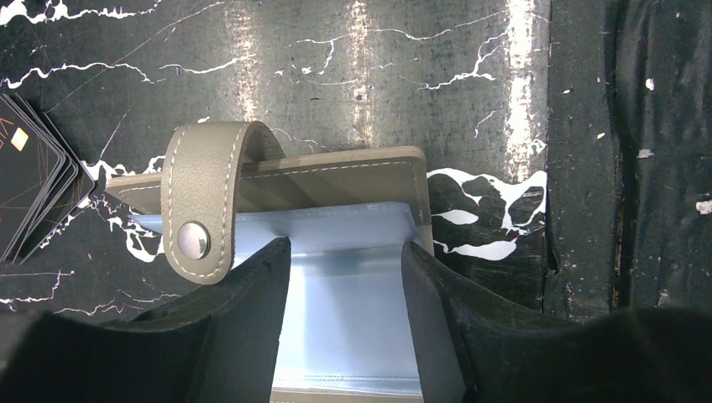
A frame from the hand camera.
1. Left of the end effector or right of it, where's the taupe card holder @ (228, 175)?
left
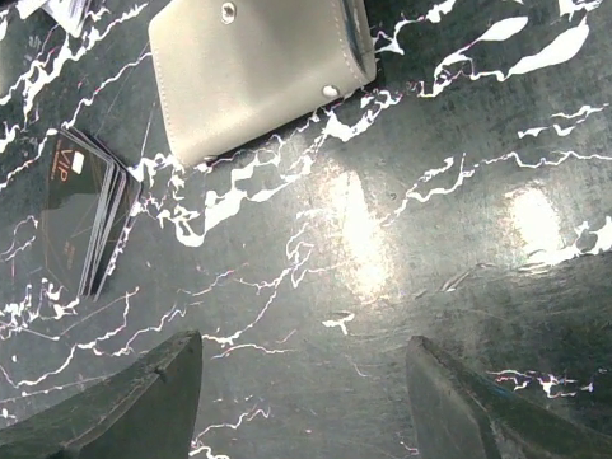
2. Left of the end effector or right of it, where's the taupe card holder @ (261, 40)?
left
